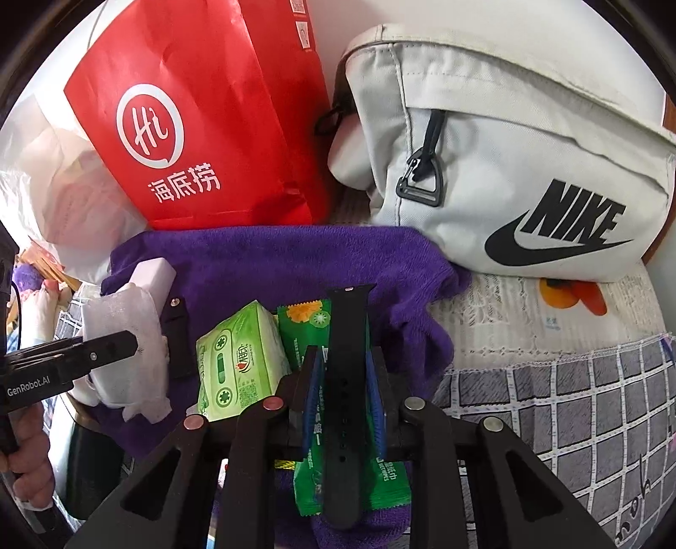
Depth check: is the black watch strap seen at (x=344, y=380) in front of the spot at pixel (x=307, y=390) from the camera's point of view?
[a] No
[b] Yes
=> a
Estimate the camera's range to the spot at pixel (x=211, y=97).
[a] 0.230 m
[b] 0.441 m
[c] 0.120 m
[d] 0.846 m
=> c
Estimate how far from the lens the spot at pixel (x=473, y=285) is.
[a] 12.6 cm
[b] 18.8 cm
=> b
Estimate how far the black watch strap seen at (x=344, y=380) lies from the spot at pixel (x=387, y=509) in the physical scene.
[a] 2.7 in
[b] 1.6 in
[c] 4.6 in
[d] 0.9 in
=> a
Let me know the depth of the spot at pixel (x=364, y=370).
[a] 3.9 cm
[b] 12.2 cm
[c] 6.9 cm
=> b
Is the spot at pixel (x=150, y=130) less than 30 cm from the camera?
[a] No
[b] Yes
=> b
